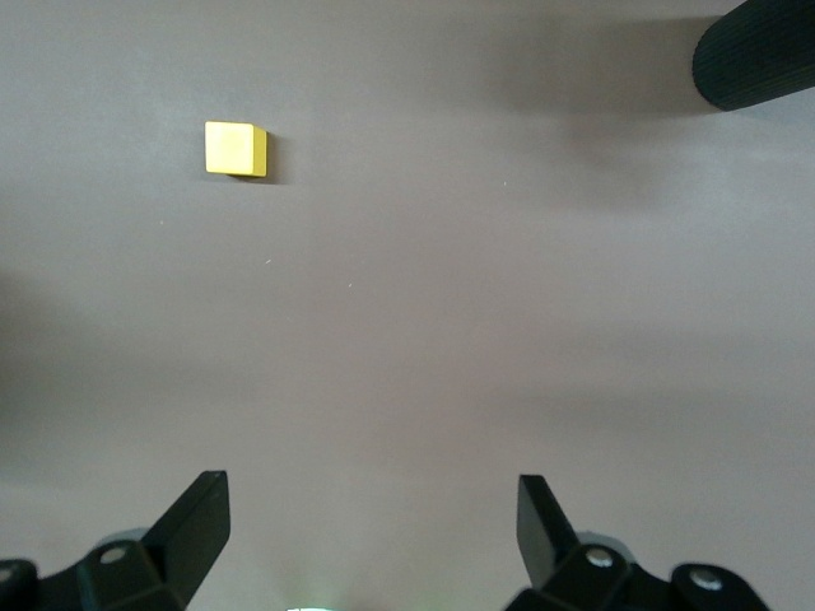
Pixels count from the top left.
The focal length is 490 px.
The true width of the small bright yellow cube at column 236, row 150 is 6.3cm.
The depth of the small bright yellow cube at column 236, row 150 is 50.2cm.
